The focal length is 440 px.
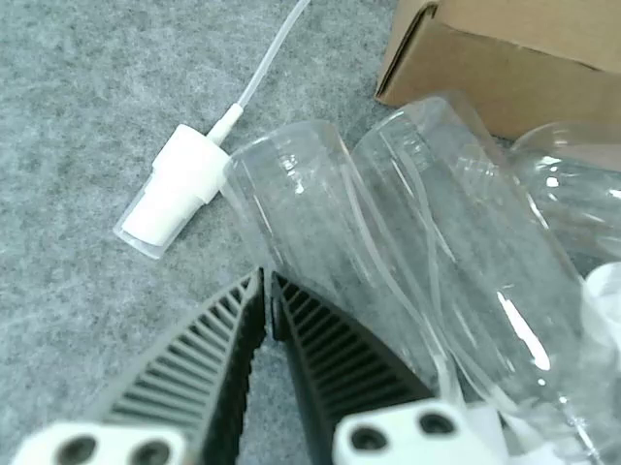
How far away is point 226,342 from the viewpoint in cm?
9.8

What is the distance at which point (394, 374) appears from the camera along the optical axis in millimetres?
88

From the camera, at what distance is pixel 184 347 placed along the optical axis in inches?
3.74

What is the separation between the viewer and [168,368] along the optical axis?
0.09 metres

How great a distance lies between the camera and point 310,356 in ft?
0.32

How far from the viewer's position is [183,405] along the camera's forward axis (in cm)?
8.3

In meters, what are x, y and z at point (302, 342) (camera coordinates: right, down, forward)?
(-0.001, 0.024, 0.100)

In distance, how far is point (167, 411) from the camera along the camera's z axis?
8.1cm

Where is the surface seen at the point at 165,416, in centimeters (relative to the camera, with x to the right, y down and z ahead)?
(-2.6, 3.3, 8.0)

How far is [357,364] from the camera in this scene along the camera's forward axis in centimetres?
9.2

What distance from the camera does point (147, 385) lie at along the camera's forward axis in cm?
8.7
